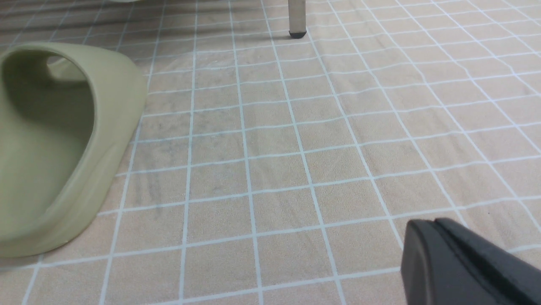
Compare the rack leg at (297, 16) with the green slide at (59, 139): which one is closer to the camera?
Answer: green slide
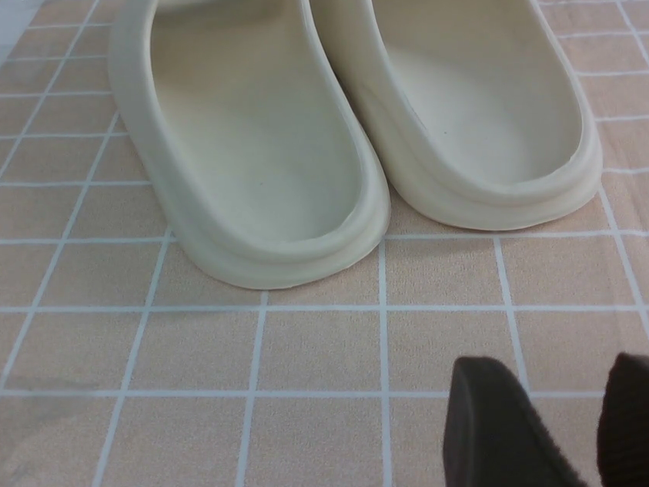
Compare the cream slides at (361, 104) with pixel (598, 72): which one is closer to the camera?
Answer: cream slides at (361, 104)
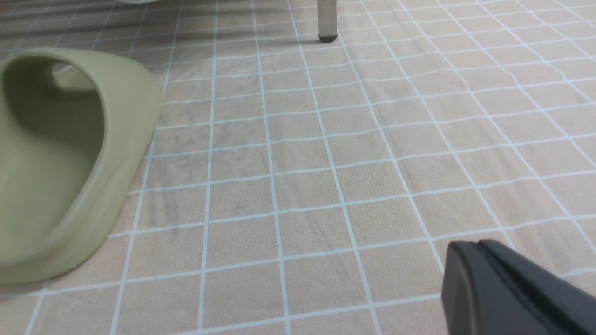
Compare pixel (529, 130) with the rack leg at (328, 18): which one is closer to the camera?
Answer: pixel (529, 130)
